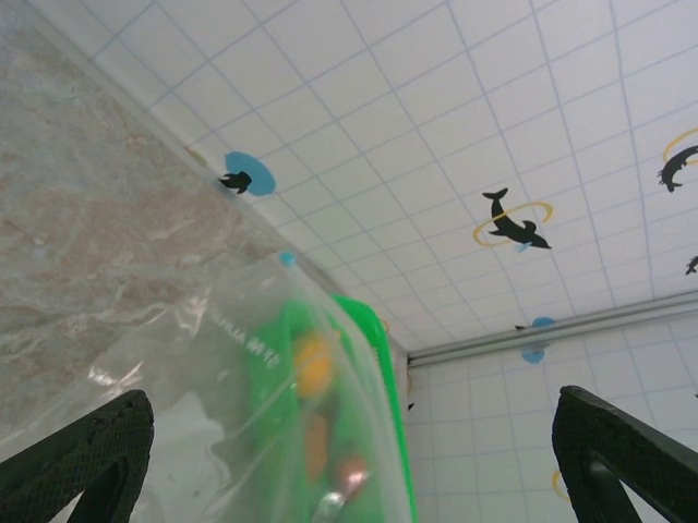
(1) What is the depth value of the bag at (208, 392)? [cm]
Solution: 46
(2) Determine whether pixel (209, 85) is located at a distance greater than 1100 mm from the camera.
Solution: No.
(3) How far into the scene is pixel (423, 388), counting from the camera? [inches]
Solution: 40
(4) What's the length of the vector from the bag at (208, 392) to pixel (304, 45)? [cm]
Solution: 40
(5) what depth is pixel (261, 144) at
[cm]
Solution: 59
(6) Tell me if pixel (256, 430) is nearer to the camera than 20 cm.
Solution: No.
